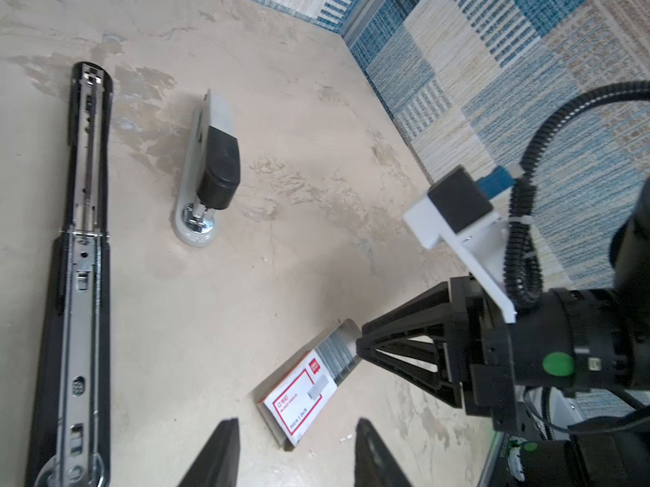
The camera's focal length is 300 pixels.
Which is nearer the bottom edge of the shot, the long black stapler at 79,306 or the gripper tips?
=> the gripper tips
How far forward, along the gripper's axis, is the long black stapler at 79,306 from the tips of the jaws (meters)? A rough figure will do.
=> 0.08
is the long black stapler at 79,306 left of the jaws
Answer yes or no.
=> yes
